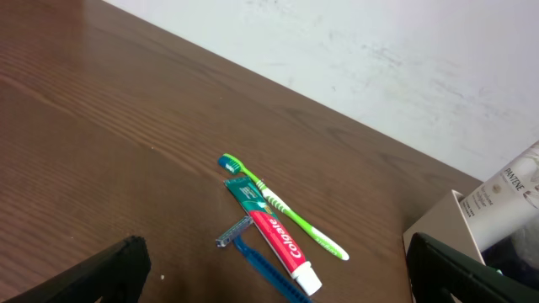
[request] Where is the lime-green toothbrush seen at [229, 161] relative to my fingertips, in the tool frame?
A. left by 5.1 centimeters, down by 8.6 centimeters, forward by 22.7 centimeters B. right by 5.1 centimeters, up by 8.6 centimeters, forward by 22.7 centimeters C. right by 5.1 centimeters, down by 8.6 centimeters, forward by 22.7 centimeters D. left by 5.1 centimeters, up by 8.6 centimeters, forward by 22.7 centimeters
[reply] A. left by 5.1 centimeters, down by 8.6 centimeters, forward by 22.7 centimeters
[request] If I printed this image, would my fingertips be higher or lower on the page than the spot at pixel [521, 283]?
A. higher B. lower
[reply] A. higher
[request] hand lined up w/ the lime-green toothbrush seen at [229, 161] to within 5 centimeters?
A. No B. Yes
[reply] A. No
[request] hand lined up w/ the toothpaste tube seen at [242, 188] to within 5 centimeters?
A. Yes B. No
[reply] B. No
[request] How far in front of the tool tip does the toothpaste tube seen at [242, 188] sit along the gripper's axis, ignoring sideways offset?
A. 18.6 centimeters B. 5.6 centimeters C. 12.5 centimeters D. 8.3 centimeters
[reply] A. 18.6 centimeters
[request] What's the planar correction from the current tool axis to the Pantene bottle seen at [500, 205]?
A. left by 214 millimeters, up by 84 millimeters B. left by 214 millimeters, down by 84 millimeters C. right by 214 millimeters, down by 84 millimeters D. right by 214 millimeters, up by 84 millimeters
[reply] C. right by 214 millimeters, down by 84 millimeters
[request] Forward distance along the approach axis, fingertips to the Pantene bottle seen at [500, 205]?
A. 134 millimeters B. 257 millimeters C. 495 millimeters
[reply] A. 134 millimeters
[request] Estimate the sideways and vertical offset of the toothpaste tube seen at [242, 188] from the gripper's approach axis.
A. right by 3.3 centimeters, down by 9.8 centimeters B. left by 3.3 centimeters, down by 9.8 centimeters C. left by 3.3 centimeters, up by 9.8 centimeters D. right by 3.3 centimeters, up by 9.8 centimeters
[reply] B. left by 3.3 centimeters, down by 9.8 centimeters
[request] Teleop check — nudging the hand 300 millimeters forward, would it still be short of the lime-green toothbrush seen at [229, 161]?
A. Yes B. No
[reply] B. No
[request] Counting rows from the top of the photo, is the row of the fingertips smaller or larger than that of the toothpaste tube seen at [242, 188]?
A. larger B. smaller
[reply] A. larger
